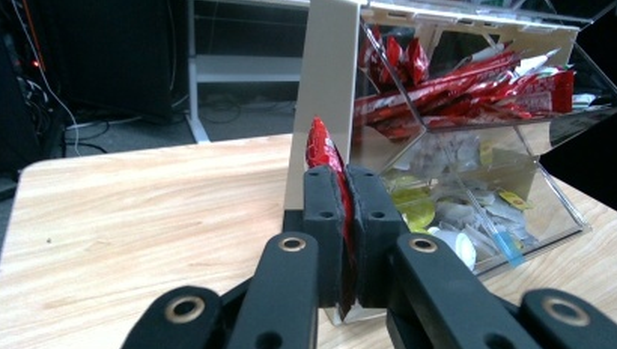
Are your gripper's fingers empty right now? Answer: No, they are holding a red packet.
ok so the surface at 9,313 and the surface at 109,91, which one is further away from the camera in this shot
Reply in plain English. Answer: Comparing how far the surface at 9,313 and the surface at 109,91 are from the camera, the farther is the surface at 109,91.
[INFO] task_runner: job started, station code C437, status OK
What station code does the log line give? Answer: C437
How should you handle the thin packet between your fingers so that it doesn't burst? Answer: Grip it gently, without squeezing hard.
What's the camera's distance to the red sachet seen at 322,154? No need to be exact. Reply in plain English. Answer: The red sachet seen at 322,154 has a depth from the camera of 14 cm.
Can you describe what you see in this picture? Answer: A dark gripper holds a red packet in front of a clear-fronted dispenser filled with small packets, on a light wooden table.
